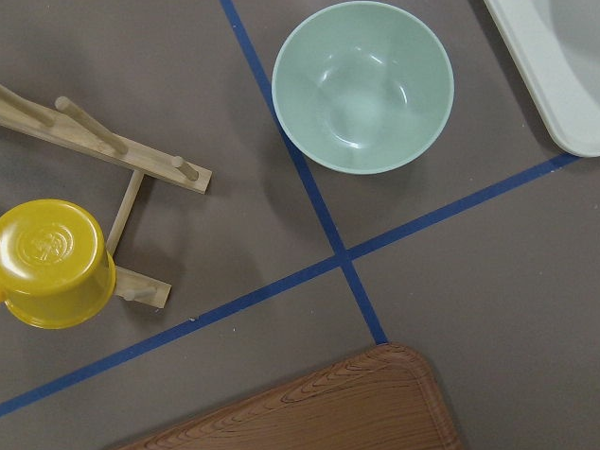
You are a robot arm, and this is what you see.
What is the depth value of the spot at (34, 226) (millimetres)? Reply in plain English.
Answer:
By my estimate, the spot at (34, 226) is 275 millimetres from the camera.
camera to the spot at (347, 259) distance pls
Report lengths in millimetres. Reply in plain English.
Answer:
The distance between the lens and the spot at (347, 259) is 369 millimetres.
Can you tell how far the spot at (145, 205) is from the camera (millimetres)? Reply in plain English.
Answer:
By my estimate, the spot at (145, 205) is 380 millimetres from the camera.
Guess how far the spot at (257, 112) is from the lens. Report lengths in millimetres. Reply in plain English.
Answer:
The spot at (257, 112) appears at a camera distance of 385 millimetres.
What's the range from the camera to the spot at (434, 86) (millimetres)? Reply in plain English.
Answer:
The z-distance from the camera to the spot at (434, 86) is 334 millimetres.
